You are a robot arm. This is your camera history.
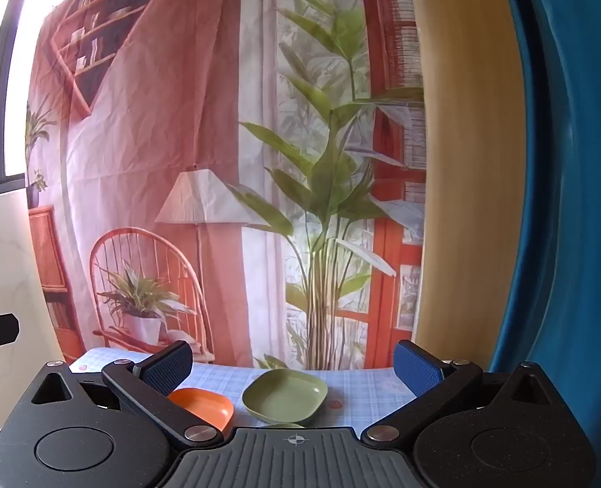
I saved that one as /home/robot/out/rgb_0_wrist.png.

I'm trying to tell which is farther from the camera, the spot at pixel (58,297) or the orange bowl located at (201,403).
The spot at pixel (58,297).
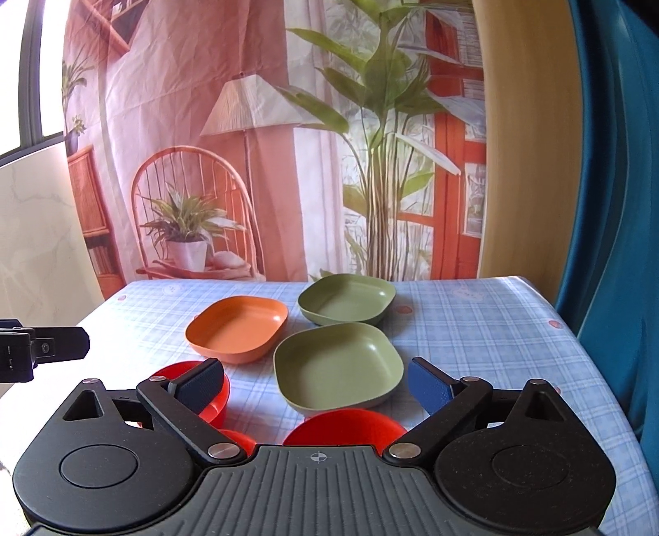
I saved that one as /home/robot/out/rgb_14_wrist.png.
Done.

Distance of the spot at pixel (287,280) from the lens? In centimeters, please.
75.2 centimeters.
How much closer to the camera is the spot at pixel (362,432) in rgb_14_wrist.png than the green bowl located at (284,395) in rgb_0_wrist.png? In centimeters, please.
29.1 centimeters.
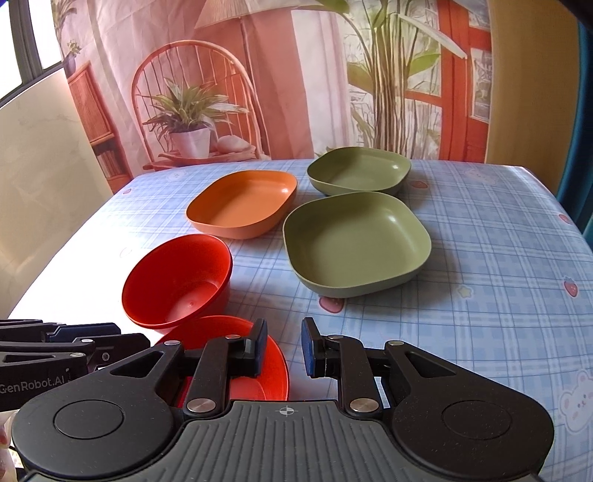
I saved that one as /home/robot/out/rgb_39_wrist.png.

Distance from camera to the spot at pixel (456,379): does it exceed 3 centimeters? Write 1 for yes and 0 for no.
1
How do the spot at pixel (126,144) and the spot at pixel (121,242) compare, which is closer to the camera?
The spot at pixel (121,242).
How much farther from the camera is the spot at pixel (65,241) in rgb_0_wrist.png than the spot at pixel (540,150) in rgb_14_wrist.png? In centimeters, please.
32.6 centimeters.
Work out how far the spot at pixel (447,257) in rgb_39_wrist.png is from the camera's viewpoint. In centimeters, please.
26.9 centimeters.
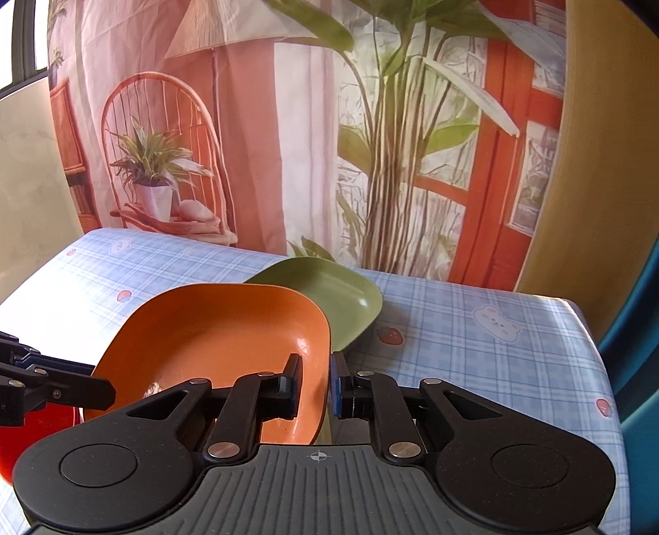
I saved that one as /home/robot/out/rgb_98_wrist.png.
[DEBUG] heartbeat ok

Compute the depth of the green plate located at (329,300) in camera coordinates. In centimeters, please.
35.6 centimeters.
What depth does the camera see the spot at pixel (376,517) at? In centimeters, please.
4.0 centimeters.
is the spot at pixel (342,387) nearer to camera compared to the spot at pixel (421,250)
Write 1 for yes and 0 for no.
1
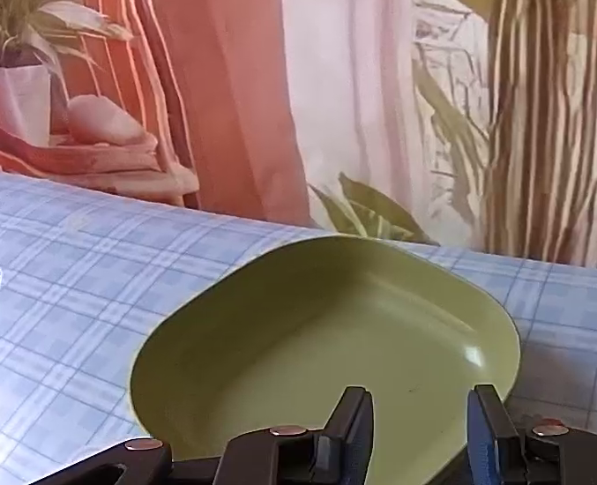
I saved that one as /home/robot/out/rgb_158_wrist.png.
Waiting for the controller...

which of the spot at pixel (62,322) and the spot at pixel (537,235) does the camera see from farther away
The spot at pixel (537,235).
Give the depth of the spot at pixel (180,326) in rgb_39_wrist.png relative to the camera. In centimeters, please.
19.3 centimeters.
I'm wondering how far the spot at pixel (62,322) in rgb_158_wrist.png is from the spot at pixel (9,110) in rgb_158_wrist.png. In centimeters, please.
36.6 centimeters.
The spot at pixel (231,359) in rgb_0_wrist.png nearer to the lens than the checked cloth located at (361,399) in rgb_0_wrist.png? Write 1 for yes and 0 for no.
0
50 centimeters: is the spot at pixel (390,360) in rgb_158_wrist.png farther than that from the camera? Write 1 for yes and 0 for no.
0
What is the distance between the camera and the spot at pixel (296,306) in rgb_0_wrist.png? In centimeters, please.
69.7 centimeters.
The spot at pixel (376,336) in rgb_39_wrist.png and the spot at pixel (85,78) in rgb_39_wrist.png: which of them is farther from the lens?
The spot at pixel (85,78) in rgb_39_wrist.png.
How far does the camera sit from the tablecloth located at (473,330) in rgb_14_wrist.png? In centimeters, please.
42.2 centimeters.
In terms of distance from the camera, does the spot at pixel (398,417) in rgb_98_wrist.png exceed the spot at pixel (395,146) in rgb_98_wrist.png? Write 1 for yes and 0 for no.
0
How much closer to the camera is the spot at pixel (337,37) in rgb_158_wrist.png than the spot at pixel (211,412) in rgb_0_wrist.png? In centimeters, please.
9.5 centimeters.
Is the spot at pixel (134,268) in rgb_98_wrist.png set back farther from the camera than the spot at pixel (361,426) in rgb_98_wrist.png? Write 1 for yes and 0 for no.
1
